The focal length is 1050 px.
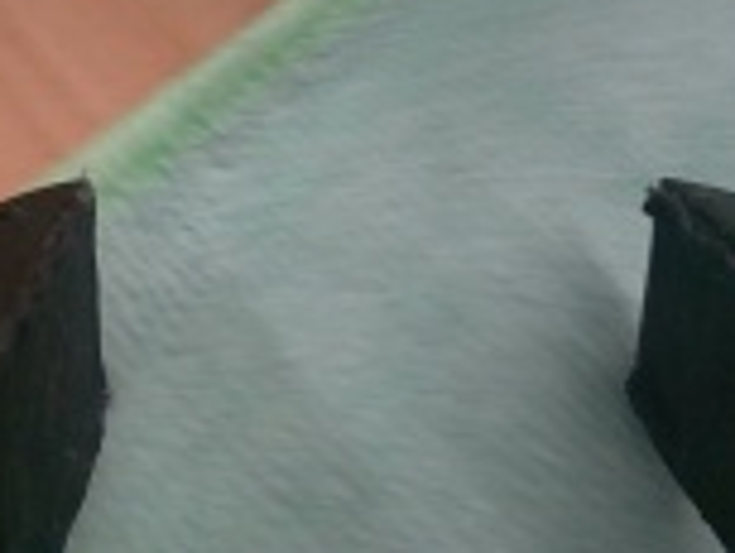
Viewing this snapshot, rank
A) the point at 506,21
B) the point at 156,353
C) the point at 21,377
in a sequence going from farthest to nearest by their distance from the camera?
the point at 506,21 > the point at 156,353 > the point at 21,377

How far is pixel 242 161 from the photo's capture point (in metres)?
0.126

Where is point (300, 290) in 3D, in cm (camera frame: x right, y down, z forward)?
(-0.8, 0.2, 11.8)

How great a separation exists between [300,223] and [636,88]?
0.046m

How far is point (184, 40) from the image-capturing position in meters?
0.133

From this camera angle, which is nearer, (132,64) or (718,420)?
(718,420)

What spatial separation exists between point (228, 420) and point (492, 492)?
0.093 feet

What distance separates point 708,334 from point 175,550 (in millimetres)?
55

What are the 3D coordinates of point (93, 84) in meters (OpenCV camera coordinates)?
(-0.035, -0.025, 0.130)

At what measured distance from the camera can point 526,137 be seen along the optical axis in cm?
12.9

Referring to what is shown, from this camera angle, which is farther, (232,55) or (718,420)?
(232,55)

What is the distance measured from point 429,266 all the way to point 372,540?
3.1cm

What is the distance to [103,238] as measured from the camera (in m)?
0.120

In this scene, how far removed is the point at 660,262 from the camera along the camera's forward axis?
94mm

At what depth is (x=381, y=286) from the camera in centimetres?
11.9

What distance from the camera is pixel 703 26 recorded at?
0.450ft

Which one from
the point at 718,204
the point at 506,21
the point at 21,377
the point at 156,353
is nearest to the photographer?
the point at 21,377

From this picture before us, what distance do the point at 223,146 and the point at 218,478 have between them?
1.61 inches

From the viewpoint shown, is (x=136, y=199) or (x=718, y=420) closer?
(x=718, y=420)

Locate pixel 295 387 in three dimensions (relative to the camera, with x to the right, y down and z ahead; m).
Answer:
(-0.008, 0.012, 0.113)

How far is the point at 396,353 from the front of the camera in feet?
0.379

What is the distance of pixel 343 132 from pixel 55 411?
60 mm

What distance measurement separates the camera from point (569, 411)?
0.114 metres
